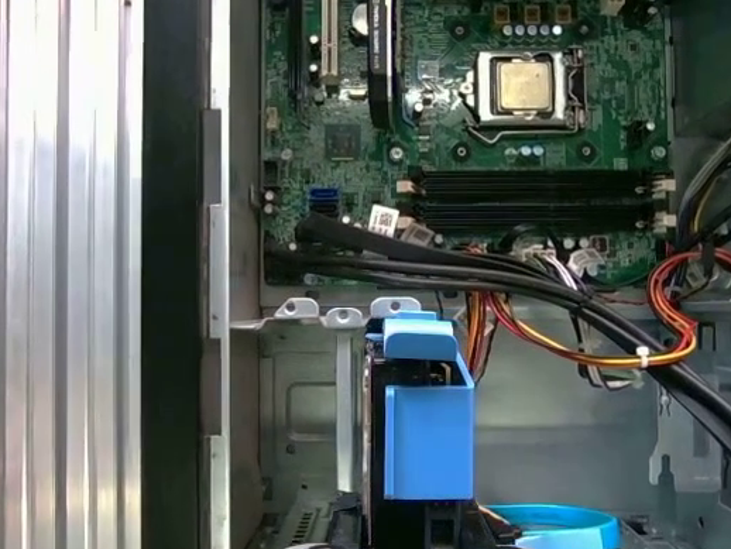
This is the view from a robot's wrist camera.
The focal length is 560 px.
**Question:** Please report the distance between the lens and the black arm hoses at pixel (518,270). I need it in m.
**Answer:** Close to 0.272 metres.

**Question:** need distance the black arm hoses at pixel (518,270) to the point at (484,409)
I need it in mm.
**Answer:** Roughly 110 millimetres.

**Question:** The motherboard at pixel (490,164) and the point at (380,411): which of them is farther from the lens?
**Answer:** Farther: the motherboard at pixel (490,164)

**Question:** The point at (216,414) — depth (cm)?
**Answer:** Roughly 18.1 centimetres from the viewpoint.

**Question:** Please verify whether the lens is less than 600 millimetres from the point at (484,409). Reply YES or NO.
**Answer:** YES

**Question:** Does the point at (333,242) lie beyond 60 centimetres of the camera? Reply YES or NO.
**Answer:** NO

